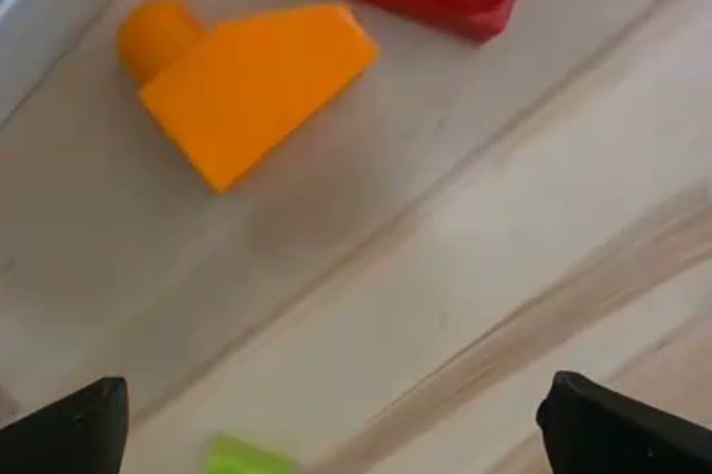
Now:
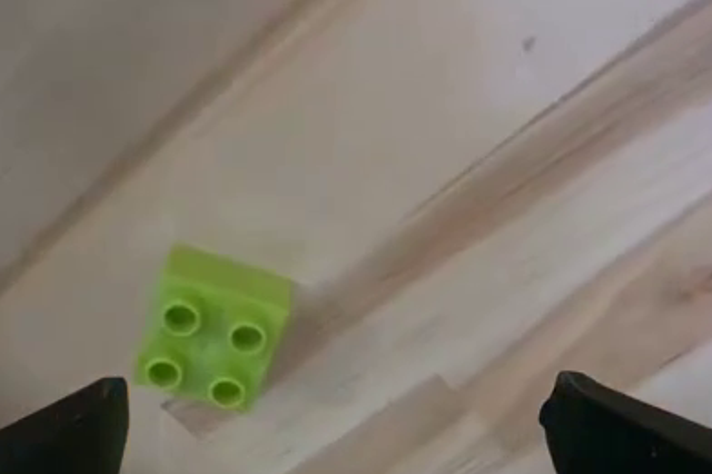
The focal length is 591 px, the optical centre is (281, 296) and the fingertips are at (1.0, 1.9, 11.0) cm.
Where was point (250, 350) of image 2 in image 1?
out of view
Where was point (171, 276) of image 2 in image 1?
[217, 457]
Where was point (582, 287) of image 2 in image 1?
[490, 470]
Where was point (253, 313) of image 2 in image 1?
out of view
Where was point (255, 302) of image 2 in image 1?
out of view
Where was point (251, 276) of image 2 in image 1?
[269, 458]
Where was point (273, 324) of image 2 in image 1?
out of view
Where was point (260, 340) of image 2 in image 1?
out of view
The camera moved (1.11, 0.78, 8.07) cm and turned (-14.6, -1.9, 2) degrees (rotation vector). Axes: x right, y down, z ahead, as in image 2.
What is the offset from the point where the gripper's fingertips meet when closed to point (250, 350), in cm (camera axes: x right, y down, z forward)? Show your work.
Same point in image 1: out of view, so can't triangulate
Depth by eye ≈ 13.9 cm
Right of the camera = (x − centre x) × depth / focal length = (250 − 281) × 13.9 / 591 = -0.7 cm
Down from the camera = (y − centre y) × depth / focal length = (350 − 296) × 13.9 / 591 = 1.3 cm
Offset = (right, down, depth) − fingertips = (-0.7, 1.3, 13.9) − (1.0, 1.9, 11.0) = (-1.7, -0.6, 2.9) cm
Between the fingers? no
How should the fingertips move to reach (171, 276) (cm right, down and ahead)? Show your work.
Same point in image 1: (217, 457)
Lens distortion: small
Without the rotation = (217, 457) rotated by (14.6, 1.9, -2) degrees = (242, 304)
Parallax in x = 242 − 171 = 71 px
Pixels from centre = 242 − 281 = -39 px
Depth = (focal length × move right − pixels from centre × move ahead) / parallax = (591 × 1.11 − (-39) × 8.07) / 71 = (656.01 − (-314.73)) / 71 = 970.74 / 71 = 13.7 cm
Right of the camera = (x − centre x) × depth / focal length = (171 − 281) × 13.7 / 591 = -2.5 cm
Down from the camera = (y − centre y) × depth / focal length = (276 − 296) × 13.7 / 591 = -0.5 cm
Offset = (right, down, depth) − fingertips = (-2.5, -0.5, 13.7) − (1.0, 1.9, 11.0) = (-3.5, -2.4, 2.7) cm
Between the fingers? no
